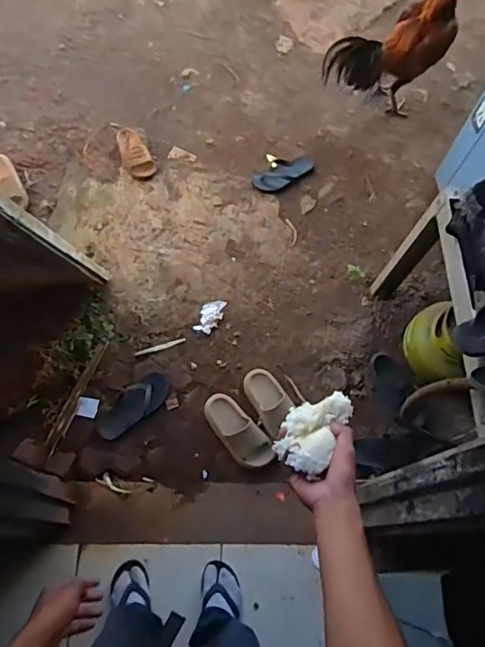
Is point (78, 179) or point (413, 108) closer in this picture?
point (78, 179)

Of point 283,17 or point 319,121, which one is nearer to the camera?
point 319,121

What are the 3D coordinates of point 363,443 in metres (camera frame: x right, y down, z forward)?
(0.375, 0.372, 1.569)

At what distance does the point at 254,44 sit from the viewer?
220.8 cm

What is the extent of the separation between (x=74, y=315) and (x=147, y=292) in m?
0.251

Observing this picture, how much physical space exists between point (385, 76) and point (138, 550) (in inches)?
74.31

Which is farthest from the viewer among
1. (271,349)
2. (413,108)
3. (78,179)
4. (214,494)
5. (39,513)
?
(413,108)

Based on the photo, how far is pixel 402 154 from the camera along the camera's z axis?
2.048 m

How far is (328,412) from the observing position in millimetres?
722

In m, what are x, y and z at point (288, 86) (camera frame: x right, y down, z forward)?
(0.188, -0.970, 2.095)

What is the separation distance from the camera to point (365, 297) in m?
1.746

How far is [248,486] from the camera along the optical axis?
1520 mm

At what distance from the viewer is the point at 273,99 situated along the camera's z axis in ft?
6.814

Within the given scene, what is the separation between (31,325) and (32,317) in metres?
0.028

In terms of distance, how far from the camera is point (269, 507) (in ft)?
4.908

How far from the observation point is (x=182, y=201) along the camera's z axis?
6.304ft

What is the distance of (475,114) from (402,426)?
1.041 metres

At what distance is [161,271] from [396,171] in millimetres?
1012

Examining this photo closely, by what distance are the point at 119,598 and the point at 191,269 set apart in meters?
1.054

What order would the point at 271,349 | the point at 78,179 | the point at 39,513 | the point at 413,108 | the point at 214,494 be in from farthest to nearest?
the point at 413,108, the point at 78,179, the point at 271,349, the point at 214,494, the point at 39,513

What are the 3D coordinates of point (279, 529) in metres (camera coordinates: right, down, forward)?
(0.108, 0.602, 1.472)

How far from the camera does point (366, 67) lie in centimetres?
188.1

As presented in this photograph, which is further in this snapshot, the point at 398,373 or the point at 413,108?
the point at 413,108
